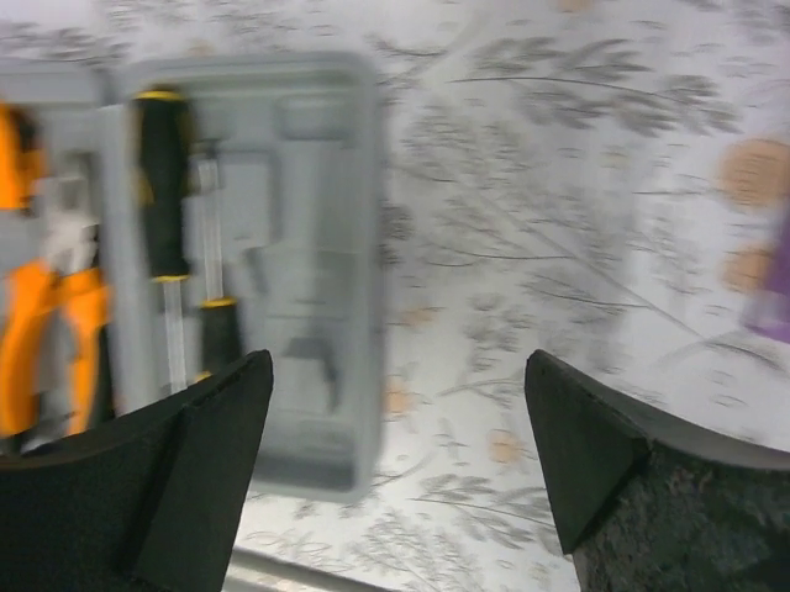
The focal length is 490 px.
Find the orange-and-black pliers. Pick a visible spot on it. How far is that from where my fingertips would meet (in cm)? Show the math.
Where the fingertips would meet: at (397, 362), depth ≈ 14.9 cm
Orange-and-black pliers: at (64, 280), depth ≈ 23.4 cm
Ahead = object depth - fingertip depth = 23.4 - 14.9 = 8.5 cm
Right of the fingertips ≈ -16.3 cm
Down from the fingertips ≈ -2.9 cm
Straight-line distance = √(ahead² + right² + down²) = √(8.5² + (-16.3)² + (-2.9)²) = 18.6 cm
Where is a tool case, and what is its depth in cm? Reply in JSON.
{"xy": [294, 120], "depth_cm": 22.5}
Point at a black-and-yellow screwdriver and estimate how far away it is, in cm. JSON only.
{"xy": [163, 111], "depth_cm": 21.7}
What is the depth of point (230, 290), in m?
0.24
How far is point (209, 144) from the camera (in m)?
0.23
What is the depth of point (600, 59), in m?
0.20
